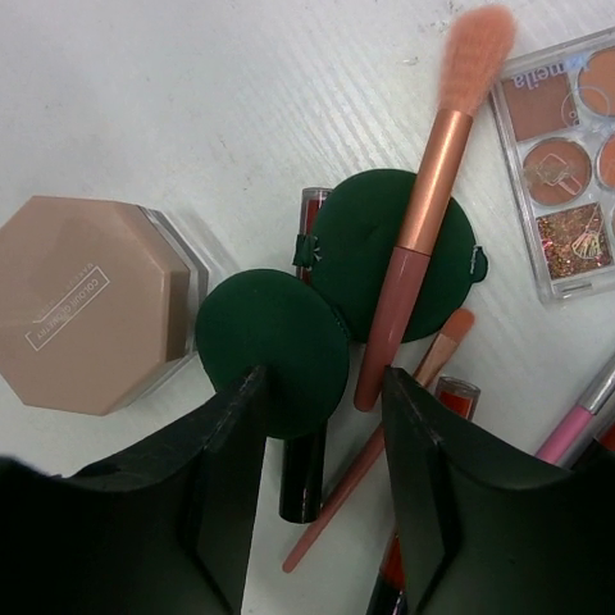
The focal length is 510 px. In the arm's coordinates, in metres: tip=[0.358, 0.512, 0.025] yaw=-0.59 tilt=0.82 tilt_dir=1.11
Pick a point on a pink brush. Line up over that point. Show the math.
Pink brush: at (593, 397)
Where the gripper would land: (323, 375)
Offset right in the image ≈ 0.079 m
Offset up in the image ≈ -0.007 m
Image right, in the arm's axes = (cos(yaw), sin(yaw)) = (cos(-0.59), sin(-0.59)) = (0.831, -0.556)
Image up, in the arm's axes = (-sin(yaw), cos(yaw)) = (0.556, 0.831)
Move = offset right · image right + offset up · image up = 0.079 · (0.831, -0.556) + (-0.007) · (0.556, 0.831) = (0.062, -0.050) m
Goal = tip + move = (0.358, 0.512) + (0.062, -0.050) = (0.420, 0.462) m
Length of the move = √(0.062² + (-0.050)²) = 0.080 m
Lined up before moving (within 0.02 m)? 0.080 ≥ 0.02, so no
